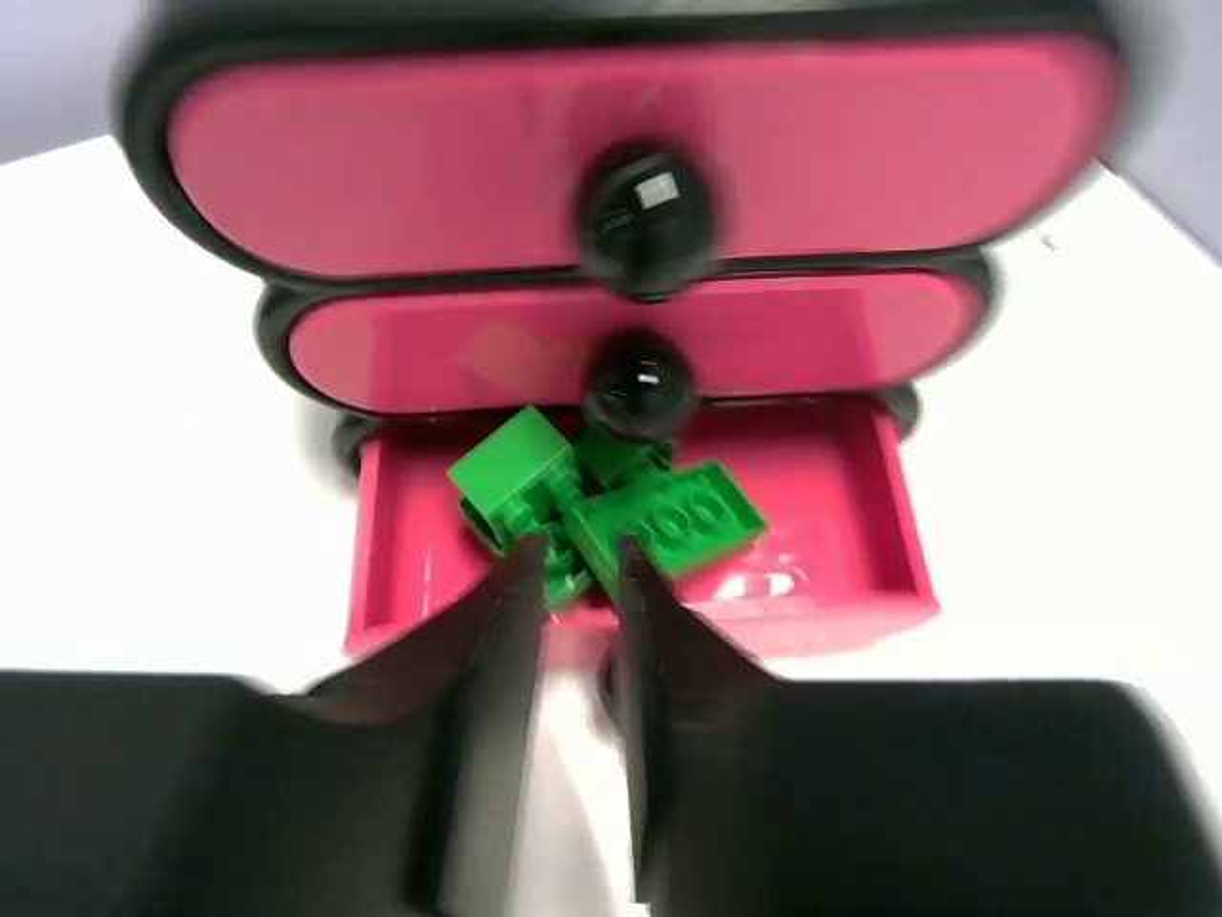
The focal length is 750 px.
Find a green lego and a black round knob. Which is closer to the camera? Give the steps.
Green lego: at (690, 516), depth ≈ 23.1 cm
Black round knob: at (646, 228), depth ≈ 13.1 cm
Compare the depths: 13.1 < 23.1
Answer: black round knob
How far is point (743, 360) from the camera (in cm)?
20.1
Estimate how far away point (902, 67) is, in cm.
12.6
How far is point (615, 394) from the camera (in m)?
0.183
